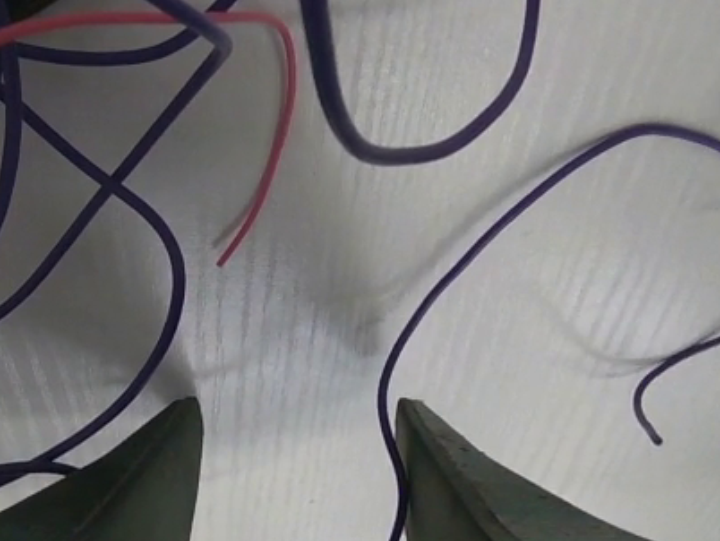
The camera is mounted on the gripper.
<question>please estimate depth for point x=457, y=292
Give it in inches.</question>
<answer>5.9 in.</answer>
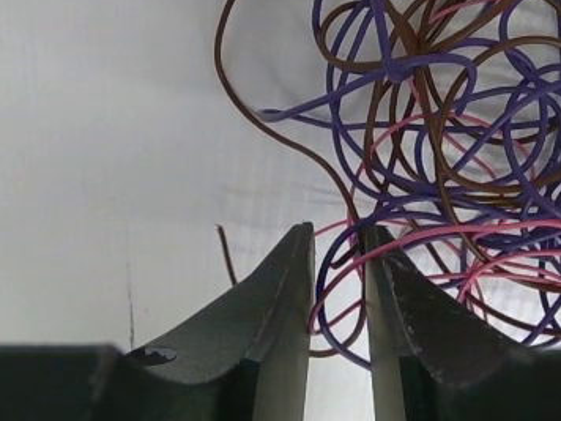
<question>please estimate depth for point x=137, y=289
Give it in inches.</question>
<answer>9.2 in.</answer>
